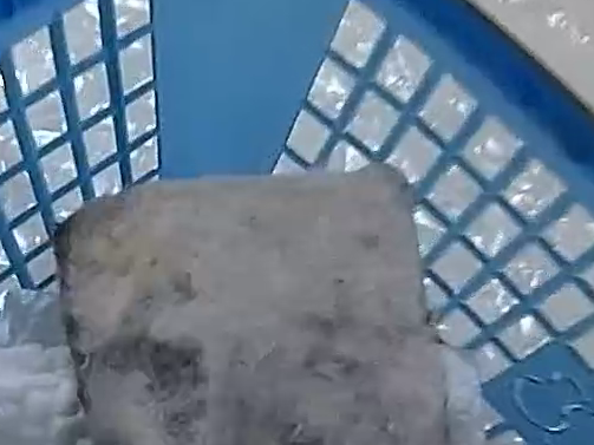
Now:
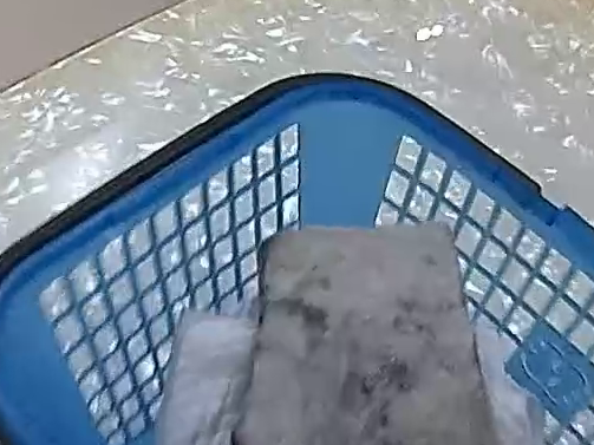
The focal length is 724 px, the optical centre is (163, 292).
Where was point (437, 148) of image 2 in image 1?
[417, 26]
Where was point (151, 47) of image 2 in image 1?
out of view
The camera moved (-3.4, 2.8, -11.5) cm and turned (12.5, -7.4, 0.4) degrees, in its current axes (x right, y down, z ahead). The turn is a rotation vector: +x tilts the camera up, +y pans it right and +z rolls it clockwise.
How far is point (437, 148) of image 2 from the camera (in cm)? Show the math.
Match in image 1: (417, 26)
Lens distortion: too large to triangulate
Estimated depth ≈ 23.0 cm
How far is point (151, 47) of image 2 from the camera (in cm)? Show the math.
Match in image 1: out of view, so can't triangulate
Estimated depth ≈ 46.4 cm
